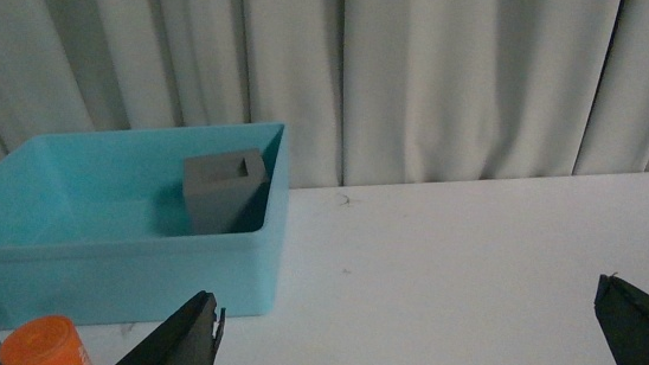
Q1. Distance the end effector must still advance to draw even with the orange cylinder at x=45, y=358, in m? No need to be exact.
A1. roughly 0.14 metres

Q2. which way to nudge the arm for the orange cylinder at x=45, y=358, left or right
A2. left

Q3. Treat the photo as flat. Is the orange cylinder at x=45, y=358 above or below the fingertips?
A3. below

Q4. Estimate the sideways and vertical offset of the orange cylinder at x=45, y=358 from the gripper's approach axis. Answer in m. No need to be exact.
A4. left by 0.22 metres / down by 0.19 metres

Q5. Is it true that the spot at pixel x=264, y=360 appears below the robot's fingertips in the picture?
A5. yes

